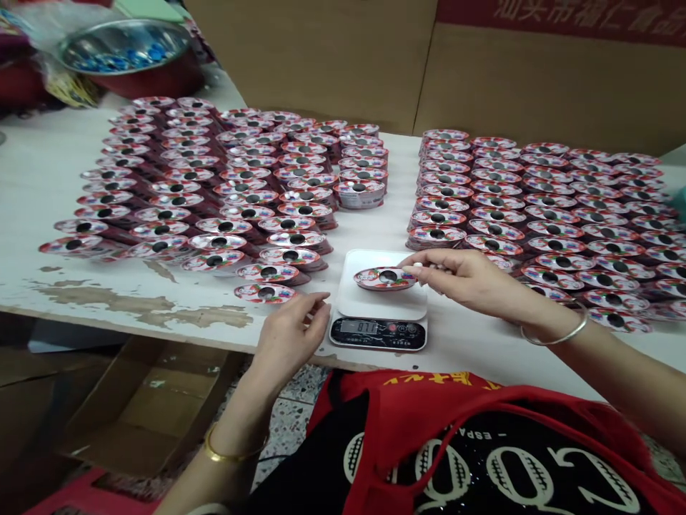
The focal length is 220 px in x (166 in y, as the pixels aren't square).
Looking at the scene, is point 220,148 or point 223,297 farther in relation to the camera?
point 220,148

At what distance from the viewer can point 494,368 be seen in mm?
315

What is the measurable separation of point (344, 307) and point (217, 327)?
0.704 feet

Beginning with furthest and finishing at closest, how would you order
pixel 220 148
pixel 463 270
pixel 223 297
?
pixel 220 148, pixel 223 297, pixel 463 270

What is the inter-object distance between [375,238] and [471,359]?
0.310 metres

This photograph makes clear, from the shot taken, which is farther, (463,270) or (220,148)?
(220,148)

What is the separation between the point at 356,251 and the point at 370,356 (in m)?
0.218

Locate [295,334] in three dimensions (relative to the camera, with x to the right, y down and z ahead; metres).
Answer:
(-0.049, 0.111, 0.256)

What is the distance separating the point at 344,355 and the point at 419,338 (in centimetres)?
11.9

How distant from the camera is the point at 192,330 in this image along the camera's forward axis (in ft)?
1.340

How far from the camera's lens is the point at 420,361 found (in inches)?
12.89

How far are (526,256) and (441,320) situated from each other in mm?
205

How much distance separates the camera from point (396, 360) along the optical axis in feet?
1.091

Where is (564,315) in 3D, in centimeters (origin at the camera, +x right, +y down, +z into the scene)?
(17.3, 6.0, 14.6)

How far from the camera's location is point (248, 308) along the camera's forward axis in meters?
0.406

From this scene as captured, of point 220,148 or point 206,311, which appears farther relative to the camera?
point 220,148

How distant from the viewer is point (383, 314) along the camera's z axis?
330 mm

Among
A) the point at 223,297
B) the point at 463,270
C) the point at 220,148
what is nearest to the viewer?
the point at 463,270

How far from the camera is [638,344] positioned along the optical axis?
0.279 metres

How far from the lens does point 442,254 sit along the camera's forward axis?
0.204m

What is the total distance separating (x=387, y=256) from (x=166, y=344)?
119.1 cm

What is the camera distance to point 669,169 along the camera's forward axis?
0.317 meters

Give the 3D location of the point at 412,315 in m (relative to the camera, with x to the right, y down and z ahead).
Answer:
(0.107, 0.115, 0.324)
